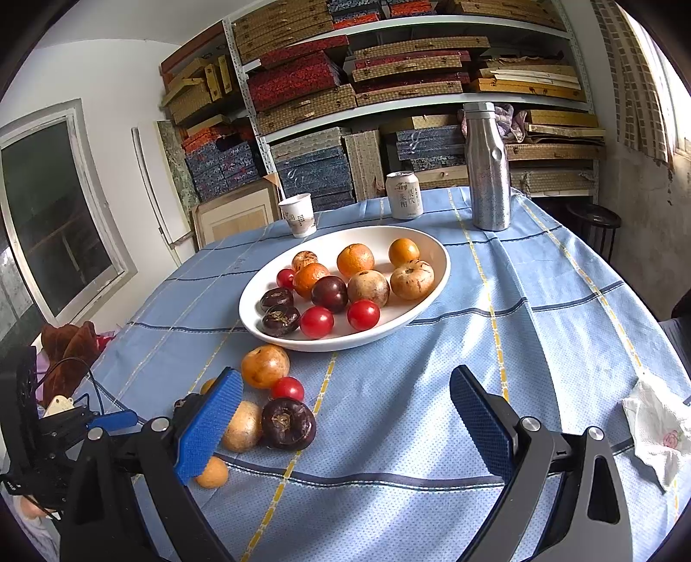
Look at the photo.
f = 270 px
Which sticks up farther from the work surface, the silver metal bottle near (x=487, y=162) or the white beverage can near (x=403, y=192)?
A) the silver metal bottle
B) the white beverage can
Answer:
A
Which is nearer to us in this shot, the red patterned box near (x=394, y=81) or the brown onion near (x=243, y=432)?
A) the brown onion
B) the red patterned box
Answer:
A
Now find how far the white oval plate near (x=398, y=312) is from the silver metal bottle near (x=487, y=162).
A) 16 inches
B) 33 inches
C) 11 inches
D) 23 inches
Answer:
C
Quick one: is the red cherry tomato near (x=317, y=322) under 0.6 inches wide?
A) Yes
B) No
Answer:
B
